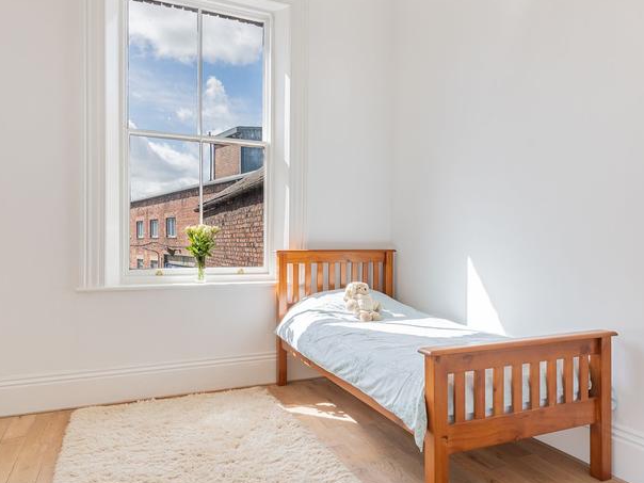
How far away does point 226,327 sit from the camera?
2988 millimetres

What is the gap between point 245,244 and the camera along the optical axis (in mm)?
3207

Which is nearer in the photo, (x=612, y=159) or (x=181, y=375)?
(x=612, y=159)

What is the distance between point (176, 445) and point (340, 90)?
7.76 feet

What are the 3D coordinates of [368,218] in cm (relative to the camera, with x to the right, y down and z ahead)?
(32, -16, 338)

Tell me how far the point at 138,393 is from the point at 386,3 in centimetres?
301

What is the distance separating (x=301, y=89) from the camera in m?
3.17

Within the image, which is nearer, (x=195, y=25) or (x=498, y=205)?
(x=498, y=205)

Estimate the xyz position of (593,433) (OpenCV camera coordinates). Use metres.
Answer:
(1.05, 0.74, 1.84)

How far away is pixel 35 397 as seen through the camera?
8.44 feet

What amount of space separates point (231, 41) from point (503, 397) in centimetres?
269

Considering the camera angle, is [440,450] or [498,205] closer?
[440,450]

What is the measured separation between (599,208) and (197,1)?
2573 mm

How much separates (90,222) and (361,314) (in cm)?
154

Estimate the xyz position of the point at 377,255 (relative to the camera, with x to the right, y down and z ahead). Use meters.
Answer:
(0.38, 0.10, 3.30)

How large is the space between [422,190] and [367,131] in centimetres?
61

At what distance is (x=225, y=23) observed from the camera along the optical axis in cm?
321

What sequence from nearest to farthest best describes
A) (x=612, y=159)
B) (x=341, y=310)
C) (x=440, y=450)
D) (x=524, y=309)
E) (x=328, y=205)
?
1. (x=440, y=450)
2. (x=612, y=159)
3. (x=524, y=309)
4. (x=341, y=310)
5. (x=328, y=205)

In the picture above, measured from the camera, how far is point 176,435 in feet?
7.32

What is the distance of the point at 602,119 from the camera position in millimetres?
1954

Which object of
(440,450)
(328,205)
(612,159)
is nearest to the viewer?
(440,450)

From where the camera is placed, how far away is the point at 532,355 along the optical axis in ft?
5.59

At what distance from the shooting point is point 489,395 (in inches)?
64.6
